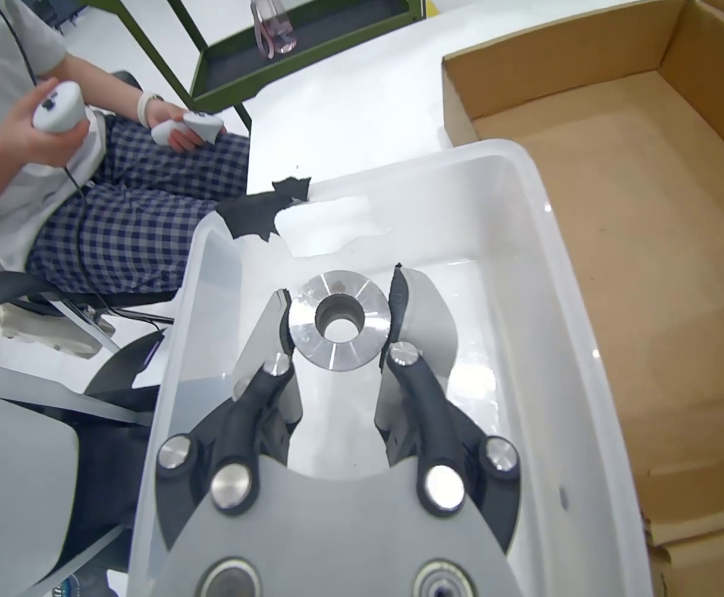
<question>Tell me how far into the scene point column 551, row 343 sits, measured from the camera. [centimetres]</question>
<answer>12.3</answer>
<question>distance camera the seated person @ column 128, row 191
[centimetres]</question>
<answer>45.2</answer>
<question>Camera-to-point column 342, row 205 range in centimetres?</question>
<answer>17.0</answer>
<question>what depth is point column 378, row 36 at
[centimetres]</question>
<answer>66.5</answer>
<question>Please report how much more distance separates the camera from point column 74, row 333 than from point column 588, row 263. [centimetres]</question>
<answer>43.6</answer>
